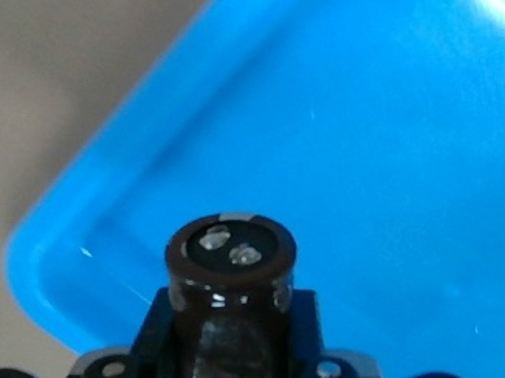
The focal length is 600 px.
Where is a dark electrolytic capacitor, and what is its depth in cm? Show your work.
Location: (228, 262)
Opposite edges: (182, 348), (285, 348)
Size in the image = 285 − 182 = 103 px
Real size ≈ 2.3 cm
Distance from the camera = focal length × real size ÷ size in the image = 600 × 2.3 ÷ 103 = 13.4 cm
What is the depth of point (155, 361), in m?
0.125
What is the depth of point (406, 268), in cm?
27.1
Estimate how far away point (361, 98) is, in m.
0.244
